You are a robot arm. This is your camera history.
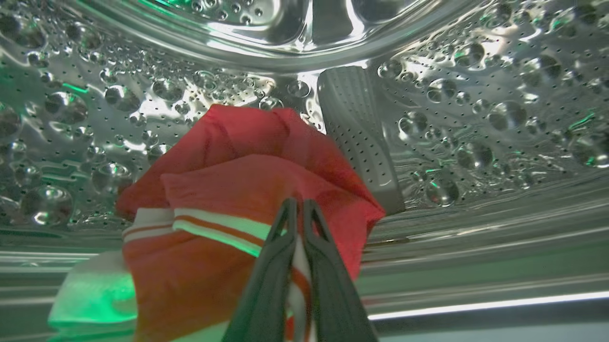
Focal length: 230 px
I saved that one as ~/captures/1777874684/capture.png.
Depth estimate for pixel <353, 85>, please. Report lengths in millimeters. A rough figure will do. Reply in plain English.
About 238 mm from the camera.

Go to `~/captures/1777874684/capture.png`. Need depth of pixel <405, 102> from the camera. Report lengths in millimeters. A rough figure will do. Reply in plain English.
That's 243 mm.

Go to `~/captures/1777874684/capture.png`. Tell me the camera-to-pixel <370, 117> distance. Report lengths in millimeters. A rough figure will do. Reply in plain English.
About 221 mm.

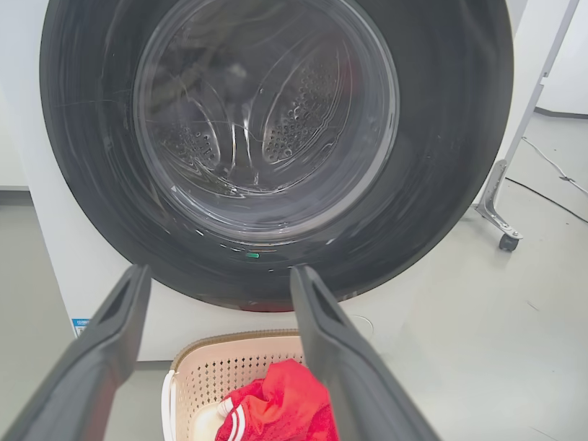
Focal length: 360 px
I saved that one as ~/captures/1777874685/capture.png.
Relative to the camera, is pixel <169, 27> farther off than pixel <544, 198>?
no

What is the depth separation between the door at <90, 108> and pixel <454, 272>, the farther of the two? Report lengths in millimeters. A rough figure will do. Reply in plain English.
About 683 mm.

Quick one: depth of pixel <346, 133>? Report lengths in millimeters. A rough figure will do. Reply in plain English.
It's about 461 mm away.

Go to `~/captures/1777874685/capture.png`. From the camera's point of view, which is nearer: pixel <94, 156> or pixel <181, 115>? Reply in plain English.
Should be pixel <94, 156>.

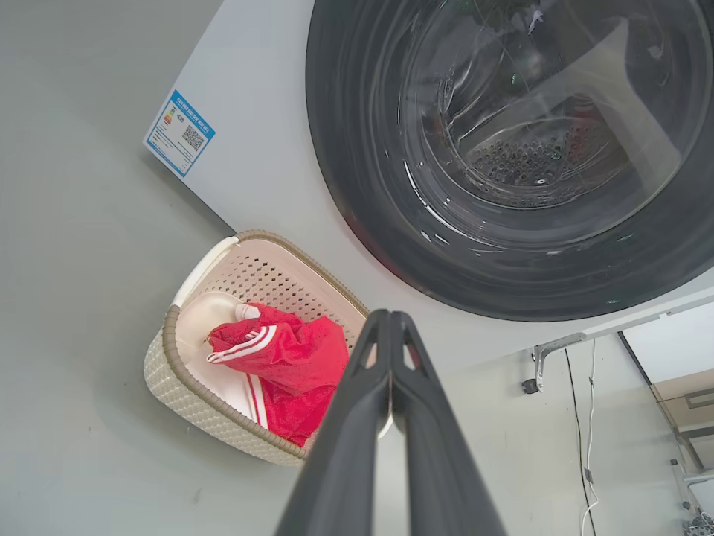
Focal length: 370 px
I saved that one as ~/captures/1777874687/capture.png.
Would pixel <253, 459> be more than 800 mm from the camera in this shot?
no

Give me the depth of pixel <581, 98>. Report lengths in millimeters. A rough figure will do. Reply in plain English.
About 343 mm from the camera.

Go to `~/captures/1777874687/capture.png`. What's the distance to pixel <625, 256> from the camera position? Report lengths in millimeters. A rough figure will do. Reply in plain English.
359 mm or so.

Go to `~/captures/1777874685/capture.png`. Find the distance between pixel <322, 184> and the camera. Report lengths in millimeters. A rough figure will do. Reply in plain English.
Looks like 498 mm.

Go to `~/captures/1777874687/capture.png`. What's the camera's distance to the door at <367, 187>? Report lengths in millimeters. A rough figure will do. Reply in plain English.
About 406 mm.

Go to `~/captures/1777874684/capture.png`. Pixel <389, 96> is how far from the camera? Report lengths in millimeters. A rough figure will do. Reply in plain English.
The camera is 249 mm from pixel <389, 96>.

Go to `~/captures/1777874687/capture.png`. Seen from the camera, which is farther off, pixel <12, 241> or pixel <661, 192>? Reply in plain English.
I think pixel <12, 241>.

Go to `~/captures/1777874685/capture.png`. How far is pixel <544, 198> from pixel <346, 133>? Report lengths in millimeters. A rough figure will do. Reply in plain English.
Roughly 1430 mm in a straight line.

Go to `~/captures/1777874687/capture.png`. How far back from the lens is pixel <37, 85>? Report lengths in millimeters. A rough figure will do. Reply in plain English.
It's roughly 479 mm from the lens.

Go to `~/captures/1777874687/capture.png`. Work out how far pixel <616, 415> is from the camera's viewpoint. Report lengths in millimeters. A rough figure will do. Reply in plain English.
Roughly 1789 mm from the viewpoint.

